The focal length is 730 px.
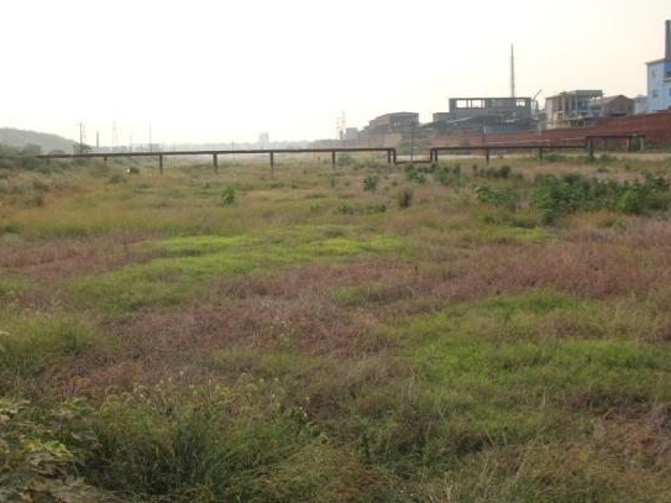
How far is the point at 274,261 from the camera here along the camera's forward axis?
9.57 meters

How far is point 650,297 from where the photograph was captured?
22.8 feet

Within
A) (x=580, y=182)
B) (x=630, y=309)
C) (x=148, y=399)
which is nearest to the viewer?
(x=148, y=399)

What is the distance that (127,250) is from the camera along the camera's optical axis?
1061 cm

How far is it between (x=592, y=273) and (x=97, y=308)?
5118mm

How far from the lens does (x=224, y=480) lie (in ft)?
11.2

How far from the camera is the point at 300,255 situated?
33.0 ft

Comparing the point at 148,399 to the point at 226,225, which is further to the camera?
the point at 226,225

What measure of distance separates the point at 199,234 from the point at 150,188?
42.1 feet

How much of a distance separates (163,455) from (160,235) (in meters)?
9.32

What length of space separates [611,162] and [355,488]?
33.4 meters

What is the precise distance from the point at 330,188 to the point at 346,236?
466 inches

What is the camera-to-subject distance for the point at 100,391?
4.68 metres

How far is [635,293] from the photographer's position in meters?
7.16

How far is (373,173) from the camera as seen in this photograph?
31.6m

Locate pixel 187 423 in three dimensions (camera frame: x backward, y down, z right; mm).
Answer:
(-3679, 875, -755)

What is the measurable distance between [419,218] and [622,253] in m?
5.11

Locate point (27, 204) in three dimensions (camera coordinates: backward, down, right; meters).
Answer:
(-18.44, -1.21, -7.95)

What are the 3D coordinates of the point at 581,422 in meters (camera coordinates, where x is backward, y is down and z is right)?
(-4.32, 0.99, 1.42)

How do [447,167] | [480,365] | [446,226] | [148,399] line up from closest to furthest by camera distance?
[148,399] < [480,365] < [446,226] < [447,167]

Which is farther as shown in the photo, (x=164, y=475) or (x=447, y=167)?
(x=447, y=167)

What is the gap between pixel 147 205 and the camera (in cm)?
1788

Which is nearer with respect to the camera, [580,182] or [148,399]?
[148,399]
